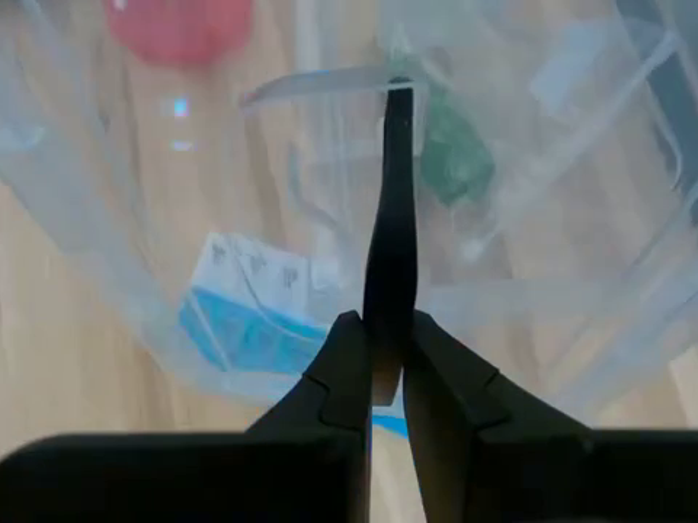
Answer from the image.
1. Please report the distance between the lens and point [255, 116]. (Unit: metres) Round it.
0.40 m.
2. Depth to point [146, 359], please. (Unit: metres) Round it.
0.36 m.
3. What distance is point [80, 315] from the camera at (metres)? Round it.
0.37 m.
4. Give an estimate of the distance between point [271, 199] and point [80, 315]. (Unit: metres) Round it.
0.18 m.
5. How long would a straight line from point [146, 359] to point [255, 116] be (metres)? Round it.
0.22 m.
